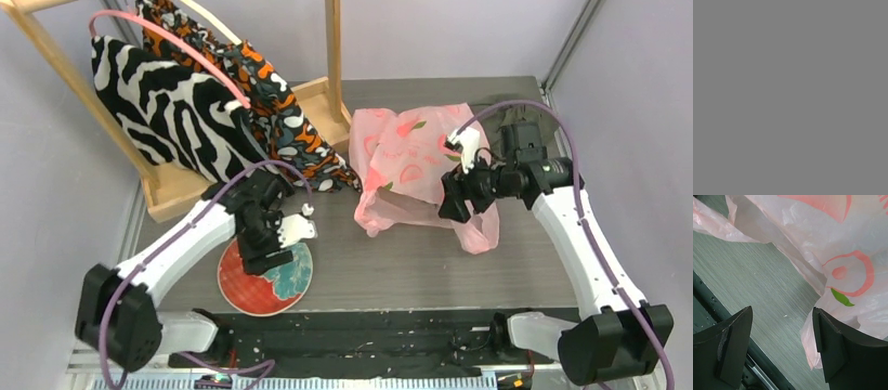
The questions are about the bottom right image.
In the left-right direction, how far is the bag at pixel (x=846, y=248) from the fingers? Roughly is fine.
Best guess: 7 centimetres to the right.
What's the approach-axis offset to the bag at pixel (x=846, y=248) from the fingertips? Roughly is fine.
The bag at pixel (x=846, y=248): 7 centimetres.
